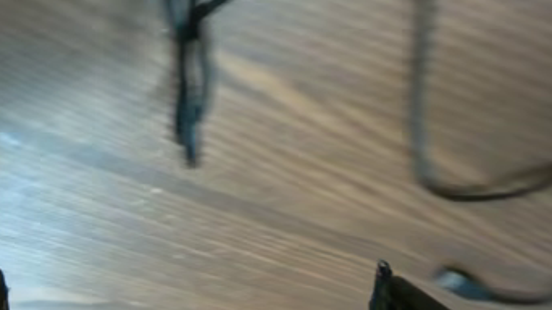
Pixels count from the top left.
How far off is the spot at (x=68, y=217) from whoever took this picture? Tell me briefly.
The camera is 26.5 cm from the spot at (x=68, y=217).
Estimate the true distance between the spot at (x=322, y=44) and the spot at (x=104, y=175). Tell me briefly.
Roughly 12.7 cm.
What distance is the spot at (x=100, y=186) from the camera at? Tell me briefly.
The camera is 26.2 cm from the spot at (x=100, y=186).
Does the spot at (x=322, y=44) lie beyond 60 cm of the camera? True or false?
False
Now find how far the spot at (x=70, y=202) is from the spot at (x=100, y=186). Tell me briefly.
Straight line: 1.8 cm.
